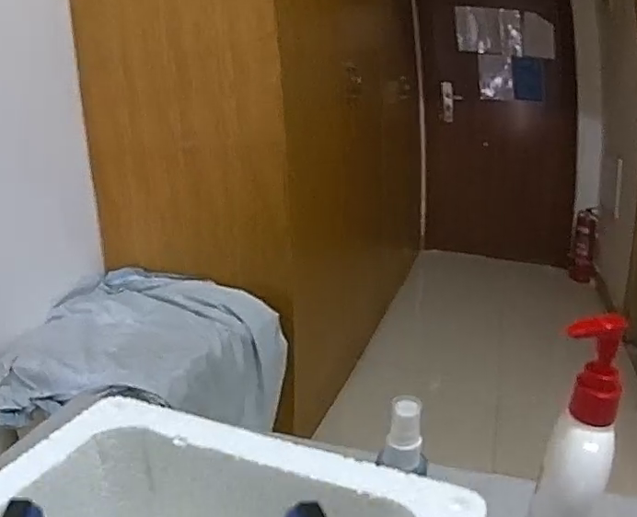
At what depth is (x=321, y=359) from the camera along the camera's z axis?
5.748 feet

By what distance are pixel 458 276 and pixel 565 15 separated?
1880 mm

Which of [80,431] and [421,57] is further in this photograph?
[421,57]

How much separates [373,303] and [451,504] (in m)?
2.29

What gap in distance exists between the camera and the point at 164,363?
44.87 inches

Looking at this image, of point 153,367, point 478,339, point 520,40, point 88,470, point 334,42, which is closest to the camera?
point 88,470

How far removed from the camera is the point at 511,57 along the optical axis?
132.63 inches

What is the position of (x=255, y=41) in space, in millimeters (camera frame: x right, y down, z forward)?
(-121, -518, 1275)

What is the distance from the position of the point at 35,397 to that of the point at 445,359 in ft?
5.54

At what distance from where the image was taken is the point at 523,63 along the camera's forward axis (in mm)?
3356

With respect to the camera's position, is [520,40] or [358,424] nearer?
[358,424]

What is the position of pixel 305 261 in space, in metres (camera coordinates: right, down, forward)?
(-0.036, 0.009, 1.526)

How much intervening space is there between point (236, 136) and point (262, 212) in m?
0.20

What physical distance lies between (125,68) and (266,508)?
141.0 centimetres

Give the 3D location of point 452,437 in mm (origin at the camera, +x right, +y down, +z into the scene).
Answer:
(464, 561, 1774)

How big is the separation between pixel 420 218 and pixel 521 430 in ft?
7.08

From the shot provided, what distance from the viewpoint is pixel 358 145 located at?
201.5cm

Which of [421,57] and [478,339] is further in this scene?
[421,57]

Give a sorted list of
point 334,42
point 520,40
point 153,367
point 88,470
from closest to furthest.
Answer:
point 88,470
point 153,367
point 334,42
point 520,40

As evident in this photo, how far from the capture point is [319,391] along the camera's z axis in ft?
5.80

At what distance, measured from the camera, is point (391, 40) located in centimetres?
270.3

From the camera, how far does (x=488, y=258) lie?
3.76 m

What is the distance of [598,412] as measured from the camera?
256 mm
